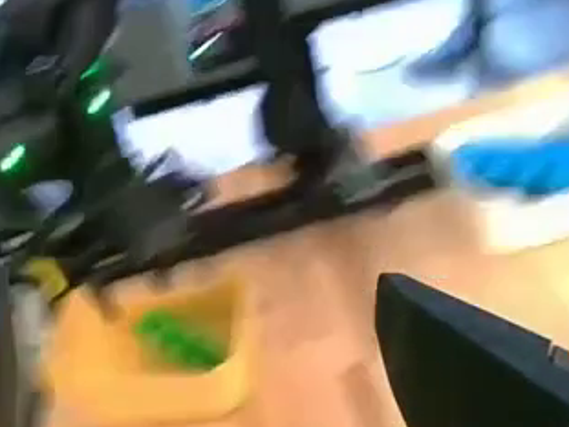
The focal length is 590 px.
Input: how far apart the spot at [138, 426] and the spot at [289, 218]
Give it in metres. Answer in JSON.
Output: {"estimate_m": 0.318}
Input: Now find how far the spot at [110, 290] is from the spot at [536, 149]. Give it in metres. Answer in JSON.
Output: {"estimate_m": 0.504}
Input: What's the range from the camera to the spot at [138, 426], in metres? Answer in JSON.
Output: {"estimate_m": 0.575}
